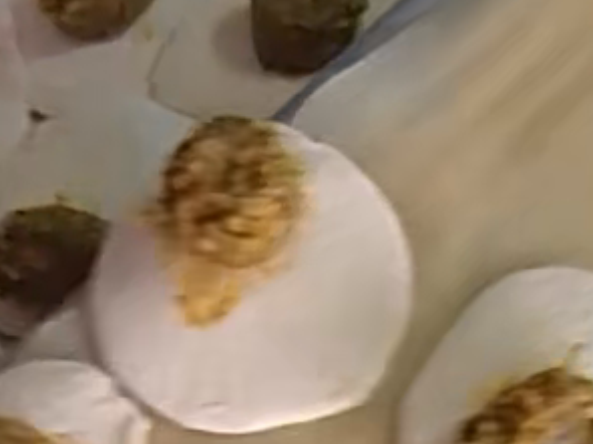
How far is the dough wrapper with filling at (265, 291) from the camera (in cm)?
35.8
